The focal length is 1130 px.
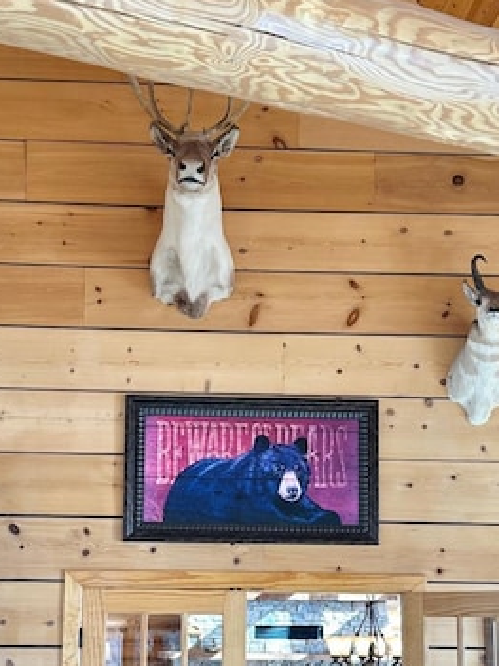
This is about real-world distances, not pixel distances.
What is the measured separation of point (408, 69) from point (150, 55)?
1.96 feet

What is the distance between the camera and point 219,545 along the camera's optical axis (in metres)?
4.88

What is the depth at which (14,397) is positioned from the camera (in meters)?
4.95

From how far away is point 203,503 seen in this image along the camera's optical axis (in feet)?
16.1

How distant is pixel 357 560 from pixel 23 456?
154 cm

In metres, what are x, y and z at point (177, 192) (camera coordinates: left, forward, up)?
(0.29, 4.67, 0.55)

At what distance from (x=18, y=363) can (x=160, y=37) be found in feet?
9.03

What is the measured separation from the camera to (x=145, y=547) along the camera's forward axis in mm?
4839

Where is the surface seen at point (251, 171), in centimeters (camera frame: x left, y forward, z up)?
(-1, 534, 72)

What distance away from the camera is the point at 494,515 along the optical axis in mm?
5005

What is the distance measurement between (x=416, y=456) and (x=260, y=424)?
0.71 meters

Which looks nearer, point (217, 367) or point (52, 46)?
point (52, 46)

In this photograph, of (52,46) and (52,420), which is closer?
(52,46)

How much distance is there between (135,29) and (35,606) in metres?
2.98

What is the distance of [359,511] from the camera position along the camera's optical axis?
16.2ft

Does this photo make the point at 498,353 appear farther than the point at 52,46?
Yes

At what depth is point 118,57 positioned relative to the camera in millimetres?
2510

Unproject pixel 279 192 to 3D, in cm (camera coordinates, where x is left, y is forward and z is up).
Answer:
(-14, 532, 63)

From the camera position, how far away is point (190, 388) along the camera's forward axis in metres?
5.03

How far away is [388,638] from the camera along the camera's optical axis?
43.0 feet

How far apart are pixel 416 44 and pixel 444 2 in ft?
9.00
